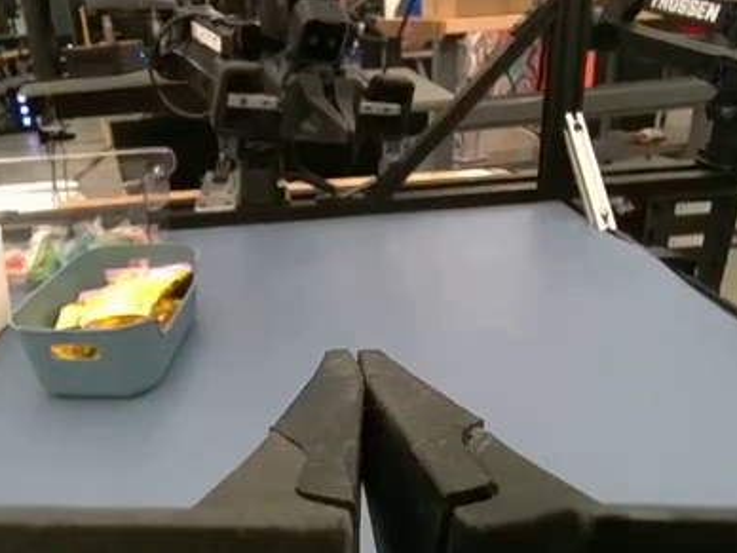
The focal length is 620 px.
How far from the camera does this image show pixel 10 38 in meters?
4.361

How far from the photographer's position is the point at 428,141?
74.5cm

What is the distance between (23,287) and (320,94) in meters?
0.345

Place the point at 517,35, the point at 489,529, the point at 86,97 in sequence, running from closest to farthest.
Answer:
the point at 489,529
the point at 517,35
the point at 86,97

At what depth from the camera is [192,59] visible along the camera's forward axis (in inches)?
30.61

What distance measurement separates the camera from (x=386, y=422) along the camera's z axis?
8.1 centimetres

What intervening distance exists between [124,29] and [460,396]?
3.401 feet

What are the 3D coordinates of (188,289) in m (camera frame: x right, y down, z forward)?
(-0.142, 0.010, 0.474)

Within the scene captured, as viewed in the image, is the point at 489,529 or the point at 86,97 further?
the point at 86,97

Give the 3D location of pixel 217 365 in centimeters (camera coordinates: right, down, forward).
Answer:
(-11.1, 6.5, 44.2)

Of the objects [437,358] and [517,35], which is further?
[517,35]

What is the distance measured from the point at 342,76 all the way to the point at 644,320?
322 mm

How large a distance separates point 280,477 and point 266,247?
2.010 ft

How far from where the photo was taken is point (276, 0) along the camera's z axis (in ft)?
1.879

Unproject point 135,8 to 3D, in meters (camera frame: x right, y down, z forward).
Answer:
(-0.448, -0.516, 1.143)

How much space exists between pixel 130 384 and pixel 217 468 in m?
0.101

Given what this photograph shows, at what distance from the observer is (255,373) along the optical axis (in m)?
0.431

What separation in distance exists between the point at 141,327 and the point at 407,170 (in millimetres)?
443

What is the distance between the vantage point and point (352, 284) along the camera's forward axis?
0.572 m

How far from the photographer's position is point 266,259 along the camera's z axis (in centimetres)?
63.4

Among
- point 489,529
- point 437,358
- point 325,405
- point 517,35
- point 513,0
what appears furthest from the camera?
point 513,0

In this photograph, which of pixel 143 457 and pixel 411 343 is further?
pixel 411 343

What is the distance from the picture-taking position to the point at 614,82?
277.8cm
